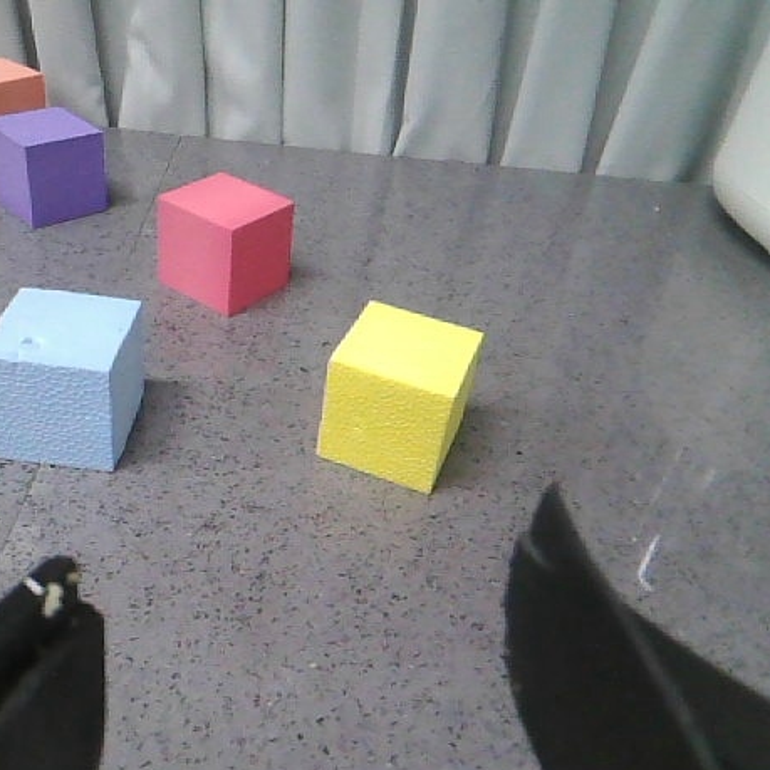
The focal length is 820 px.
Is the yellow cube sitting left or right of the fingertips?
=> The yellow cube? right.
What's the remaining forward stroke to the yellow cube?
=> Estimated 10.1 inches.
